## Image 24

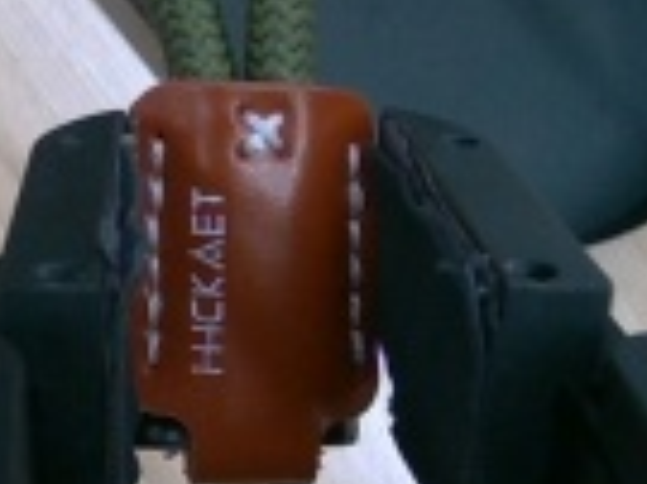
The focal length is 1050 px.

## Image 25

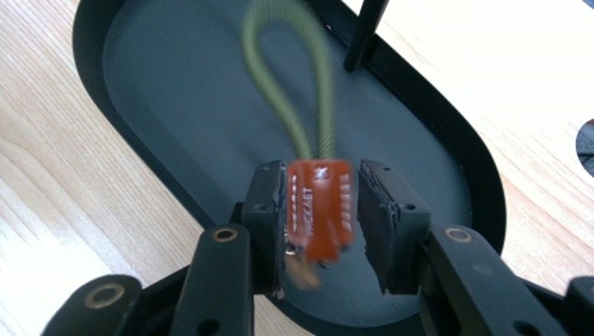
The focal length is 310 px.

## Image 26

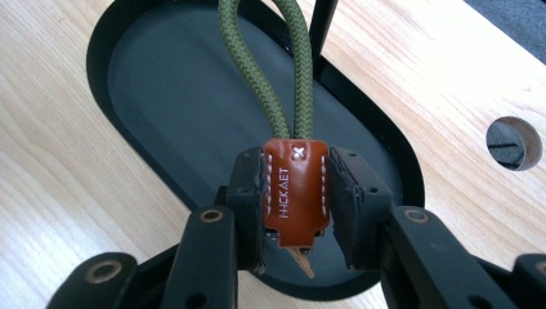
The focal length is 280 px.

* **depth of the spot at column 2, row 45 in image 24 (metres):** 0.257
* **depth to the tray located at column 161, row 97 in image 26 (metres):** 0.241
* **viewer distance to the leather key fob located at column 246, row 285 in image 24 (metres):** 0.097
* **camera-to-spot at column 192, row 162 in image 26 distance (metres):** 0.230
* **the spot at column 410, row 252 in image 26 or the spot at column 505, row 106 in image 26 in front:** spot at column 410, row 252 in image 26
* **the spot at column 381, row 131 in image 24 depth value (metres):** 0.105
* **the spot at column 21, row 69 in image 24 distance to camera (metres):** 0.258
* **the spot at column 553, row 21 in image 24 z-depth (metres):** 0.288
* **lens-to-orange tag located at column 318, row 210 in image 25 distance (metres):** 0.097
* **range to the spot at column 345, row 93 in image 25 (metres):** 0.210
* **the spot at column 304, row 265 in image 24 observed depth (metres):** 0.098
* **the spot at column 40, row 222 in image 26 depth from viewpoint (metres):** 0.217
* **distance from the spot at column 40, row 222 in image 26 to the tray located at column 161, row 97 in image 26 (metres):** 0.136
